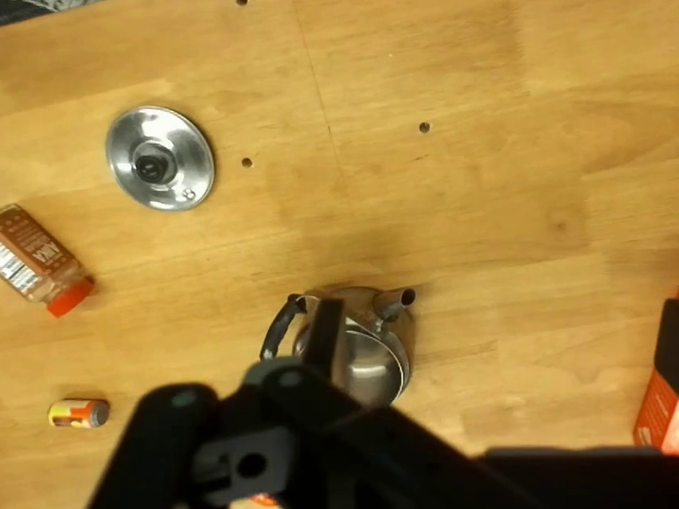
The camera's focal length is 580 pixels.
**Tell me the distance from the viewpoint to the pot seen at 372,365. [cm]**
~51.4 cm

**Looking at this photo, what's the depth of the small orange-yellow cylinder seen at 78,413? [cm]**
~66.2 cm

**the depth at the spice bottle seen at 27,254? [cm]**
~56.0 cm

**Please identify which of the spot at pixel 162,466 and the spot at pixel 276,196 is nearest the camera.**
The spot at pixel 162,466

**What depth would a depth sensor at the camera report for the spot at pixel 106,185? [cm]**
~56.1 cm

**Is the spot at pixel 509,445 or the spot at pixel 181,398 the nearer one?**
The spot at pixel 181,398

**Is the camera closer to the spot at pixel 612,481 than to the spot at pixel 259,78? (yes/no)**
Yes

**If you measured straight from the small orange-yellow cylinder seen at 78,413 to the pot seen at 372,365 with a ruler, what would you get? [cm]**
~34.9 cm

